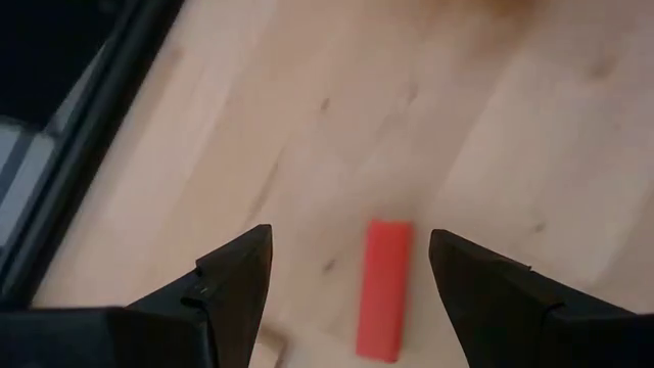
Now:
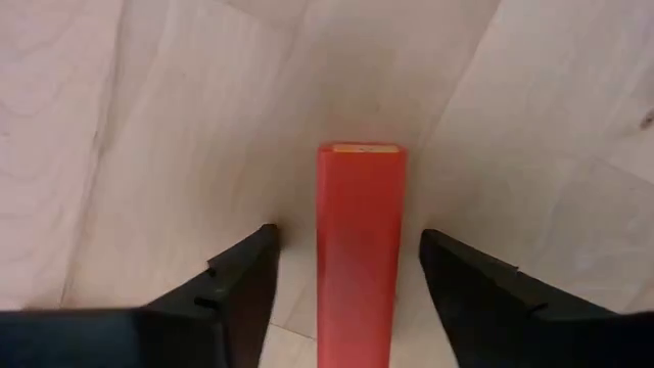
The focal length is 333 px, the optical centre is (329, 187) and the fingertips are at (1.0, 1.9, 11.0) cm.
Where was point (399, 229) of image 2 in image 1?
[404, 271]
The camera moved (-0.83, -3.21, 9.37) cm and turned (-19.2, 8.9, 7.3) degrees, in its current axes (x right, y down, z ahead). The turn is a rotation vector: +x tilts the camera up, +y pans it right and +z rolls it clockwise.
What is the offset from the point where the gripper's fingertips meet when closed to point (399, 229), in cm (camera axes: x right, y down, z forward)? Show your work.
In image 1: (404, 271)
Lens distortion: small
Corrected for the turn = (404, 271) rotated by (19.2, -8.9, -7.3) degrees = (352, 151)
Disparity in y = 151 − 229 = -78 px
Pixels from centre = 151 − 187 = -36 px
Depth = (focal length × move down − pixels from centre × move ahead) / disparity = (333 × (-3.21) − (-36) × 9.37) / (-78) = (-1068.93 − (-337.32)) / (-78) = -731.61 / (-78) = 9.4 cm
Right of the camera = (x − centre x) × depth / focal length = (399 − 329) × 9.4 / 333 = 2.0 cm
Down from the camera = (y − centre y) × depth / focal length = (229 − 187) × 9.4 / 333 = 1.2 cm
Offset = (right, down, depth) − fingertips = (2.0, 1.2, 9.4) − (1.0, 1.9, 11.0) = (1.0, -0.7, -1.6) cm
Between the fingers? maybe
